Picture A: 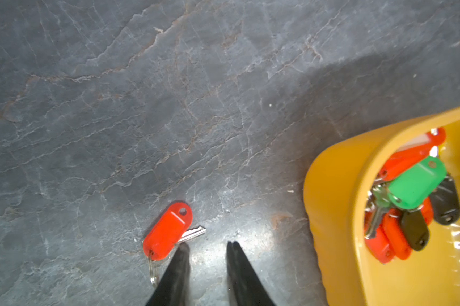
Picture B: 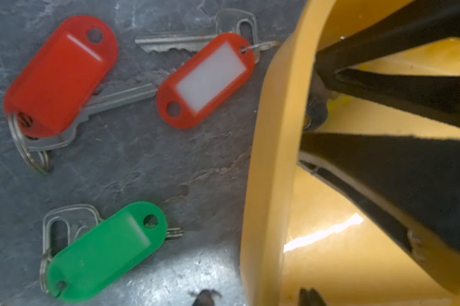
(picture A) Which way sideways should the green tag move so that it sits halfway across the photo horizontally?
Left
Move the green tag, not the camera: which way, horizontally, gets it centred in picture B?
Right
